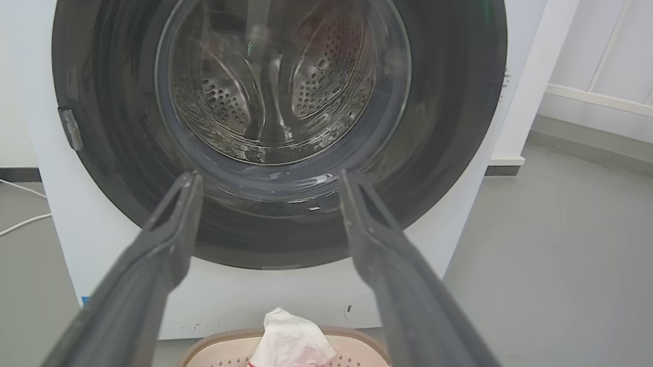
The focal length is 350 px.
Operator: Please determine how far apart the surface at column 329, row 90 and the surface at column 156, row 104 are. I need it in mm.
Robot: 230 millimetres
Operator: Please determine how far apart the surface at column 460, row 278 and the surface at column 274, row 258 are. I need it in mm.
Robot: 567 millimetres
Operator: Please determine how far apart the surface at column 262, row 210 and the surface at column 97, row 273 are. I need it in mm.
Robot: 273 millimetres
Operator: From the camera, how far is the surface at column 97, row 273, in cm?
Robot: 49.0 centimetres
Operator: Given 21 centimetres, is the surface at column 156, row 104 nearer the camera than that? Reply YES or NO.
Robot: NO
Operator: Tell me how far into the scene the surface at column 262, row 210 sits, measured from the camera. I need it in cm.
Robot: 47.8 centimetres
